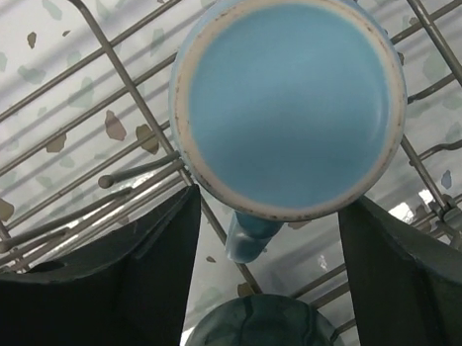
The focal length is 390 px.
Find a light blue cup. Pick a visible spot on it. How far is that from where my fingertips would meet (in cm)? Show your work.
Where the fingertips would meet: at (268, 196), depth ≈ 14.9 cm
Light blue cup: at (289, 98), depth ≈ 9.7 cm
Forward = object depth − fingertip depth = 9.7 − 14.9 = -5.2 cm
Right of the fingertips ≈ 0.6 cm
Down from the fingertips ≈ -3.1 cm
Straight-line distance = √(forward² + right² + down²) = √((-5.2)² + 0.6² + (-3.1)²) = 6.1 cm
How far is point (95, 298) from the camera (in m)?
0.062
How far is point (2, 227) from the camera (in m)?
0.221
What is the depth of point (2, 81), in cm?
25.1
